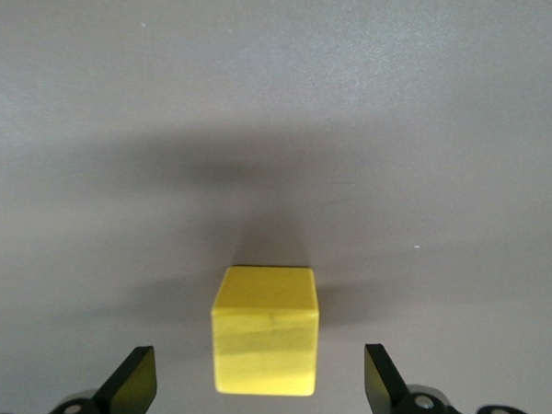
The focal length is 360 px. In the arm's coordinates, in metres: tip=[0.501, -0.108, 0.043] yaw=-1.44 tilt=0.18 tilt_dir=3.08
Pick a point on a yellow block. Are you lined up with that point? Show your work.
Yellow block: at (264, 329)
Where the gripper would land: (261, 346)
Gap right in the picture ≈ 0.001 m
Gap up in the picture ≈ 0.009 m
Picture right, in the arm's axes = (cos(yaw), sin(yaw)) = (cos(-1.44), sin(-1.44)) = (0.130, -0.991)
Picture up, in the arm's axes = (-sin(yaw), cos(yaw)) = (0.991, 0.130)
Move = gap right × picture right + gap up × picture up = 0.001 × (0.130, -0.991) + 0.009 × (0.991, 0.130) = (0.009, 0.000) m
Target = tip + move = (0.501, -0.108) + (0.009, 0.000) = (0.510, -0.108) m
Distance to move = √(0.009² + 0.000²) = 0.009 m
Lined up (within 0.02 m)? 0.009 < 0.02, so yes
